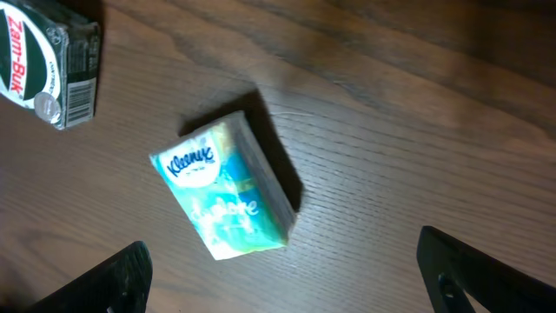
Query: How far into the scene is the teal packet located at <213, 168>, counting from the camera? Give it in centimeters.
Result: 13.5 cm
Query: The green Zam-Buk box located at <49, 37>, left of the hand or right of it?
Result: left
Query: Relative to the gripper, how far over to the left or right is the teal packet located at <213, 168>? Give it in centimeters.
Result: 3.0 cm left
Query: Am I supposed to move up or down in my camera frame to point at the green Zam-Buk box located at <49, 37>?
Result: up
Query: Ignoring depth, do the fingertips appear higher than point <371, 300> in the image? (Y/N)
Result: Y
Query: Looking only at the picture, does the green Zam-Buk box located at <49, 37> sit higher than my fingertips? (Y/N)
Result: Y
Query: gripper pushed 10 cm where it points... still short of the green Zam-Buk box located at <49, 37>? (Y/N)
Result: N
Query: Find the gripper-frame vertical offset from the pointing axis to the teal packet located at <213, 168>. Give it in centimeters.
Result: 0.9 cm up
